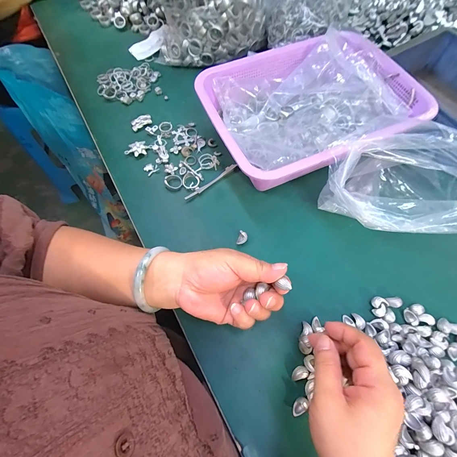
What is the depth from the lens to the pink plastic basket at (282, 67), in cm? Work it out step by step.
Opposite edges: (219, 136), (398, 64)
Real size parallel to the image plane ≈ 30.2 cm
Size in pixels = √((398 - 219)² + (136 - 64)²) = 193 px
Focal length ≈ 250 px
Distance from the camera = focal length × real size / size in pixels = 250 × 30.2 / 193 = 39.1 cm
